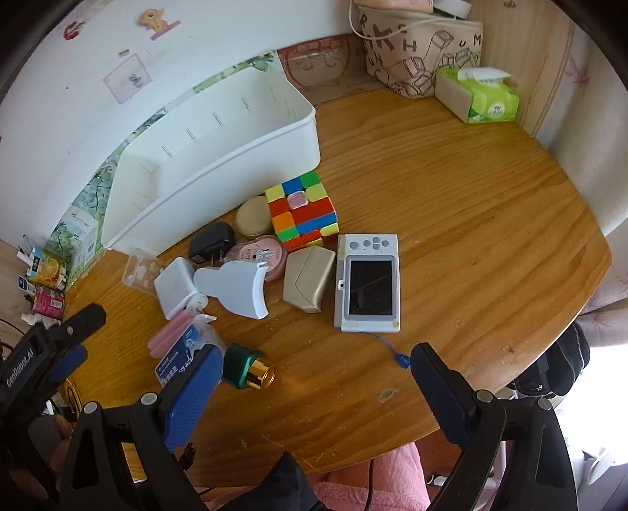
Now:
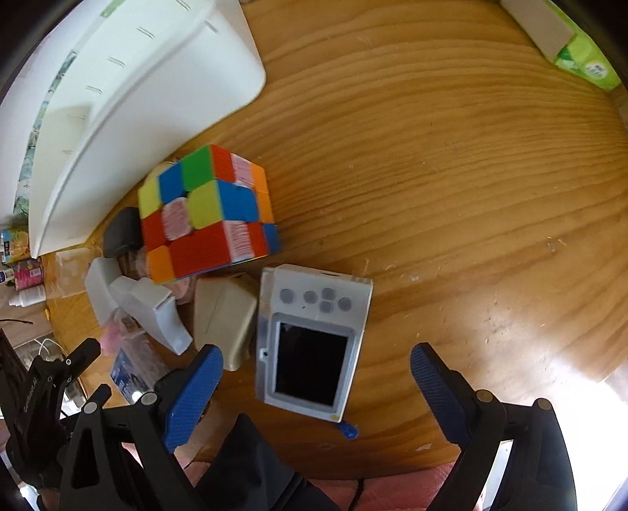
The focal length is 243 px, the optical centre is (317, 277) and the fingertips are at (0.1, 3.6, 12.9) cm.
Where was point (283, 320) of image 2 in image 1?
[353, 259]
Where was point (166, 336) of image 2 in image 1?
[254, 299]
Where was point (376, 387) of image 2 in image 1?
[416, 313]
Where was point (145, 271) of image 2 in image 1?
[237, 259]
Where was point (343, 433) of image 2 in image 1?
[401, 366]
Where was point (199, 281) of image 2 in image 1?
[290, 254]
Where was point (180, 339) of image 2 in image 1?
[261, 305]
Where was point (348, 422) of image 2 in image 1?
[403, 352]
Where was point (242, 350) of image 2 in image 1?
[325, 287]
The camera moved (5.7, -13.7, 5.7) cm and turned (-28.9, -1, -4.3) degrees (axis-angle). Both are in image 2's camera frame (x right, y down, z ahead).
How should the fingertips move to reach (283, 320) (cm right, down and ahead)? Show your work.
Match in image 1: (353, 259)
Lens distortion: small
With the camera's turn undone = (353, 259) rotated by (28.9, 1, 4.3) degrees = (371, 122)
Shift in y = 122 − 320 = -198 px
Pixels from centre = 122 − 277 = -155 px
Depth = (focal length × move down − pixels from centre × move ahead) / shift = (243 × (-13.7) − (-155) × 5.7) / (-198) = (-3329.1 − (-883.5)) / (-198) = -2445.6 / (-198) = 12.4 cm
Right of the camera = (x − centre x) × depth / focal length = (283 − 317) × 12.4 / 243 = -1.7 cm
Down from the camera = (y − centre y) × depth / focal length = (320 − 277) × 12.4 / 243 = 2.2 cm
From the fingertips = (right, down, depth) − fingertips = (-1.7, 2.2, 12.4) − (0.1, 3.6, 12.9) = (-1.8, -1.4, -0.5) cm
Would the fingertips close on that exact spot? maybe
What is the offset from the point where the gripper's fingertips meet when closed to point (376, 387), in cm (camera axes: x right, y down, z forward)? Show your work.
Match in image 1: (416, 313)
Lens distortion: small
With the camera's turn undone = (416, 313) rotated by (28.9, 1, 4.3) degrees = (428, 194)
Shift in y = 194 − 387 = -193 px
Pixels from centre = 194 − 277 = -83 px
Depth = (focal length × move down − pixels from centre × move ahead) / shift = (243 × (-13.7) − (-83) × 5.7) / (-193) = (-3329.1 − (-473.1)) / (-193) = -2856 / (-193) = 14.8 cm
Right of the camera ≈ 3.9 cm
Down from the camera ≈ 7.3 cm
From the fingertips = (right, down, depth) − fingertips = (3.9, 7.3, 14.8) − (0.1, 3.6, 12.9) = (3.8, 3.7, 1.9) cm
Would the fingertips close on that exact spot? no
